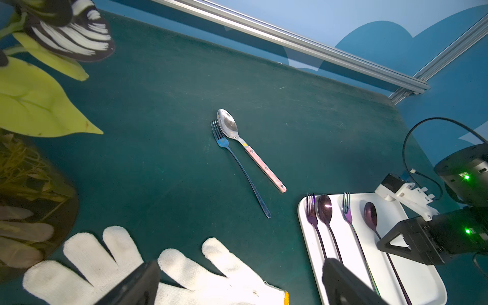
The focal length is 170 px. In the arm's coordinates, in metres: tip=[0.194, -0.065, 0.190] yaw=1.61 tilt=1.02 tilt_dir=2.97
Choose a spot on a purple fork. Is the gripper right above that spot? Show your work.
Purple fork: pixel (312, 211)
Where the gripper would land: (201, 263)
Error right in the picture ≈ 0.202 m
Error up in the picture ≈ 0.082 m
Picture right, in the arm's axes = (cos(yaw), sin(yaw)) = (cos(1.61), sin(1.61)) = (-0.039, 0.999)
Picture up, in the arm's axes = (-sin(yaw), cos(yaw)) = (-0.999, -0.039)
Move = error right × picture right + error up × picture up = 0.202 × (-0.039, 0.999) + 0.082 × (-0.999, -0.039) = (-0.090, 0.199) m
Goal = tip + move = (0.194, -0.065) + (-0.090, 0.199) = (0.104, 0.134) m
Distance to move = √((-0.090)² + 0.199²) = 0.218 m
Lined up (within 0.02 m)? 0.218 ≥ 0.02, so no
